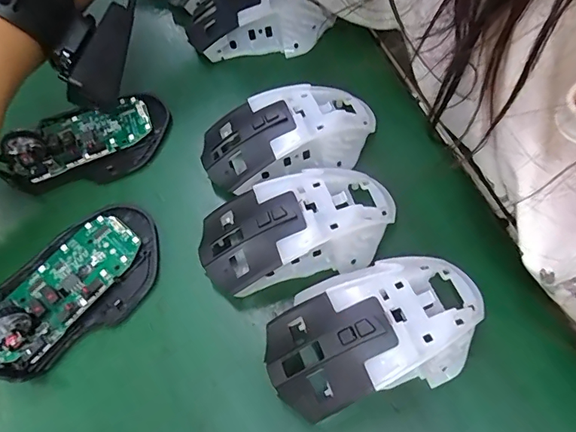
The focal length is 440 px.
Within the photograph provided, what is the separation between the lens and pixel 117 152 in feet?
1.011

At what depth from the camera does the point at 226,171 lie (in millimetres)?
274

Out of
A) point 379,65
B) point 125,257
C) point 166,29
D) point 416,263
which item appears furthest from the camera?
point 166,29

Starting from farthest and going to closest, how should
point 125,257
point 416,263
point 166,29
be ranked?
point 166,29, point 125,257, point 416,263

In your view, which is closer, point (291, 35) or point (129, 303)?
point (129, 303)

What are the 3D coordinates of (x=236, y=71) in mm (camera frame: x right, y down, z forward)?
(-40, -114, 348)

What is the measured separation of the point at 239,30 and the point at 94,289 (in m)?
0.207

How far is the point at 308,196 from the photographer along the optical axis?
24.4 cm

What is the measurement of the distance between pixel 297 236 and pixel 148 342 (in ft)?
0.346

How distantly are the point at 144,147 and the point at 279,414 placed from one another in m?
0.196

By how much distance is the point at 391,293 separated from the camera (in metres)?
0.215

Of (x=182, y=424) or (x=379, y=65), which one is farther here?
(x=379, y=65)

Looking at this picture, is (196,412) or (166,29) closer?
(196,412)

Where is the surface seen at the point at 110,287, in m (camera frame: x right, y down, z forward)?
(-0.104, 0.042, 0.260)

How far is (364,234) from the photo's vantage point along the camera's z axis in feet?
0.803

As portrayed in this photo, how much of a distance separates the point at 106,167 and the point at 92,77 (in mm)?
60

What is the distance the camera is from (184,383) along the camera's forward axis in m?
0.239

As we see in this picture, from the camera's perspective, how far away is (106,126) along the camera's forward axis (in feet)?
1.042

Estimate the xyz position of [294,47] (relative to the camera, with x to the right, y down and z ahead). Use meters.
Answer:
(0.005, -0.131, 0.340)

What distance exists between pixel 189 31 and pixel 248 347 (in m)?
0.246

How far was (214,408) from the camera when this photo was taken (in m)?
0.231

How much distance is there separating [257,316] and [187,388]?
0.174ft

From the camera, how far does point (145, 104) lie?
0.323 meters
